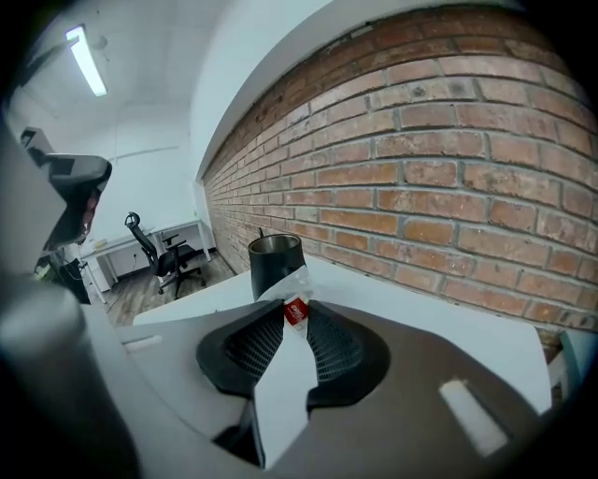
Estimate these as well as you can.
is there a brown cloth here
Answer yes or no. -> no
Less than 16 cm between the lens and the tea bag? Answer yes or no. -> yes
